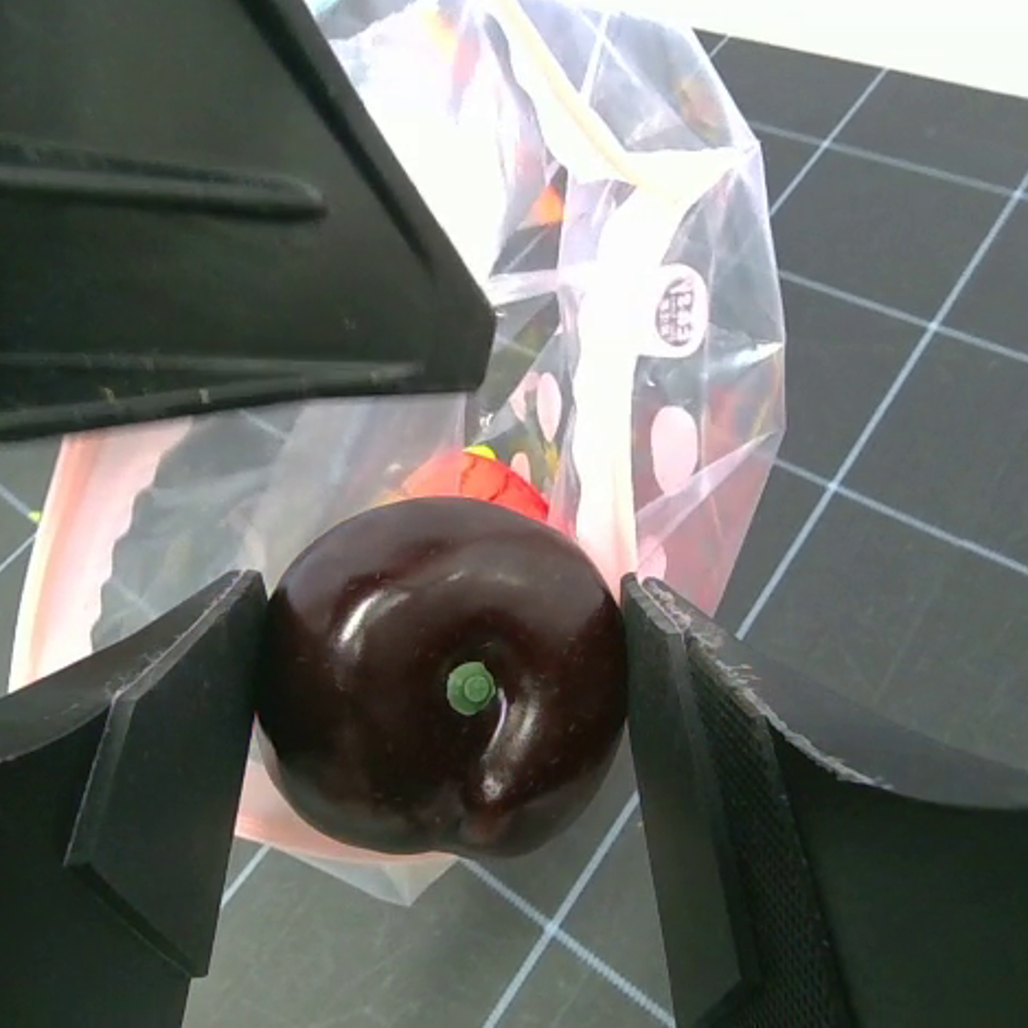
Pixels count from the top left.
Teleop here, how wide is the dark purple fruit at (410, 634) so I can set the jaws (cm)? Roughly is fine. It's about 6cm across.
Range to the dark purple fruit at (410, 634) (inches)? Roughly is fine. About 5in from the camera.
